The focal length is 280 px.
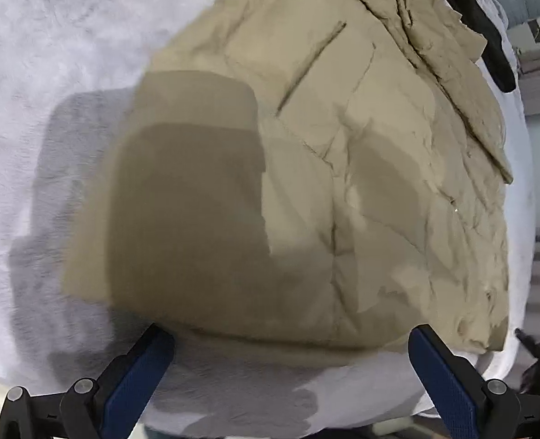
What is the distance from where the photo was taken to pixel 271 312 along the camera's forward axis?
0.403 ft

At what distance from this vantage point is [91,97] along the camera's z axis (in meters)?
0.109

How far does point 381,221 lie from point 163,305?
0.136m

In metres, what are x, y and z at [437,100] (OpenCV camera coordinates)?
(0.197, -0.148, 0.278)

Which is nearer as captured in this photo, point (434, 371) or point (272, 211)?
point (434, 371)

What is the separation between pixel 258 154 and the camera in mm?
132

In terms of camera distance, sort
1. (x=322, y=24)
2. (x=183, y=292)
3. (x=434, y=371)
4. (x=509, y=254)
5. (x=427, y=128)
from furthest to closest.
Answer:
1. (x=509, y=254)
2. (x=427, y=128)
3. (x=322, y=24)
4. (x=183, y=292)
5. (x=434, y=371)

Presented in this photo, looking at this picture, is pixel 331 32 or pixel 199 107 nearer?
pixel 199 107

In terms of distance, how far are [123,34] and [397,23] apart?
0.934 feet

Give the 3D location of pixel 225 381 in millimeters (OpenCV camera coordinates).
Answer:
(-22, 75, 117)

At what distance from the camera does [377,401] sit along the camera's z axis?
0.581 ft

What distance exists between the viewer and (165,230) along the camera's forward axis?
0.349ft

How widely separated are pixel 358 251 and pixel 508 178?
0.476 m

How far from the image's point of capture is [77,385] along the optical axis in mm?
61

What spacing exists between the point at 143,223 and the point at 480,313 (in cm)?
36.6

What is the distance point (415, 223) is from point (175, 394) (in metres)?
0.191

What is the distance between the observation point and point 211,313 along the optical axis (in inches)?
4.37

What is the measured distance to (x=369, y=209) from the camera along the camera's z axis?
170 millimetres

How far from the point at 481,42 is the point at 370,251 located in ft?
1.837

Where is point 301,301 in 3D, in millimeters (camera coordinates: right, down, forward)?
(15, 39, 131)

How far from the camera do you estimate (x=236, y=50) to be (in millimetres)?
141

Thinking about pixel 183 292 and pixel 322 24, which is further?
pixel 322 24

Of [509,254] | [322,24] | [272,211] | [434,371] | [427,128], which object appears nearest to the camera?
[434,371]
